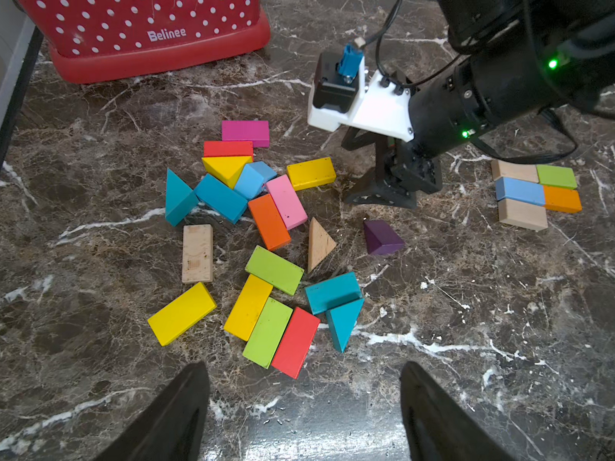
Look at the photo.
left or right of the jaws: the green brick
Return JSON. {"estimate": "left"}
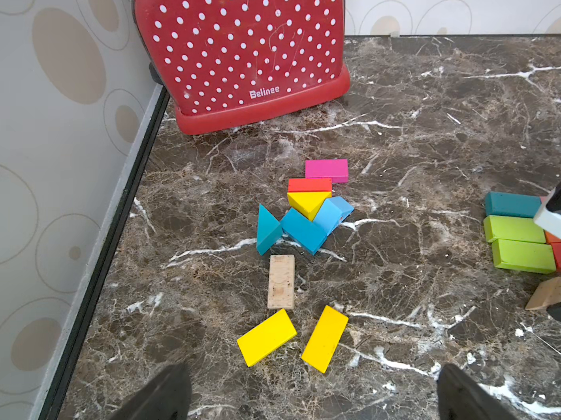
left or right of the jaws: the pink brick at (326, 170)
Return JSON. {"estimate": "right"}
